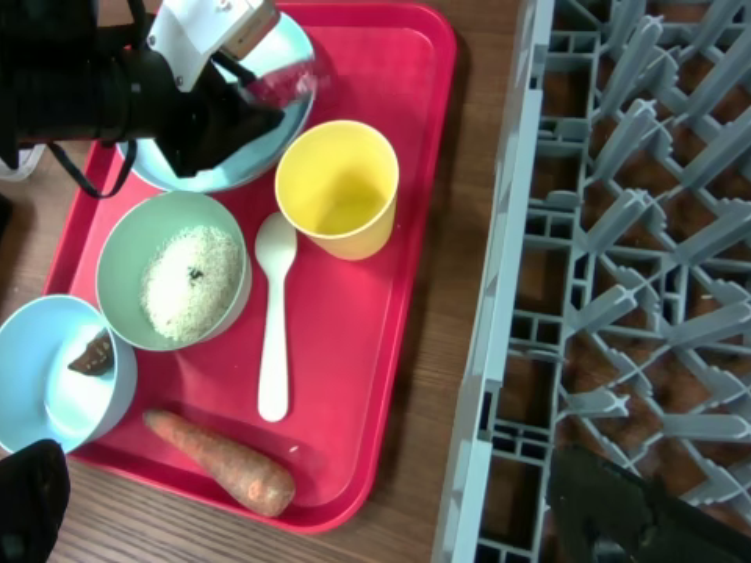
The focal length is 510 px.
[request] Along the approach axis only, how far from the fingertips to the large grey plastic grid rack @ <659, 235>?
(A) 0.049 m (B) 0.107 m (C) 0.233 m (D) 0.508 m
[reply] (C) 0.233 m
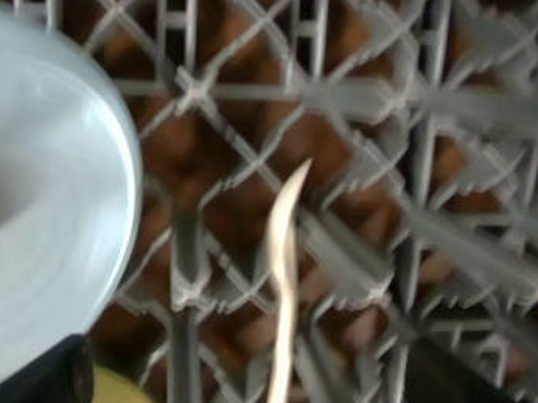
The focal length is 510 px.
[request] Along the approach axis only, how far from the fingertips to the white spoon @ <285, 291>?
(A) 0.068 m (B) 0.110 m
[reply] (B) 0.110 m
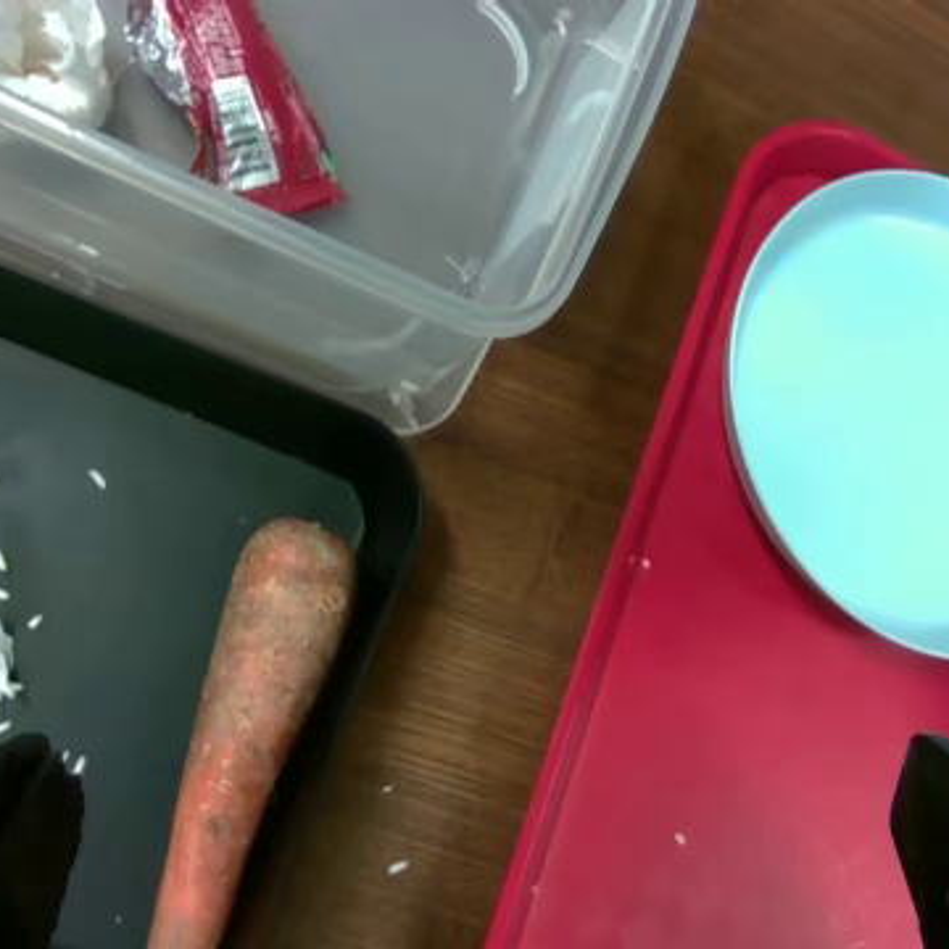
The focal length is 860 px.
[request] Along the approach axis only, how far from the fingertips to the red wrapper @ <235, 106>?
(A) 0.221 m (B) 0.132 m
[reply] (A) 0.221 m
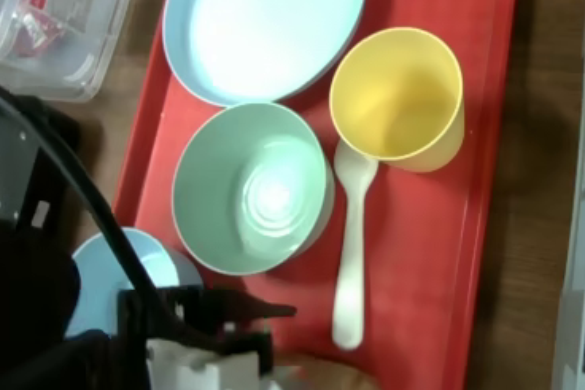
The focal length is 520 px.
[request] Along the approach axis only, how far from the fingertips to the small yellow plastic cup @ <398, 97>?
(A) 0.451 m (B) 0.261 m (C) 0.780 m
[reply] (B) 0.261 m
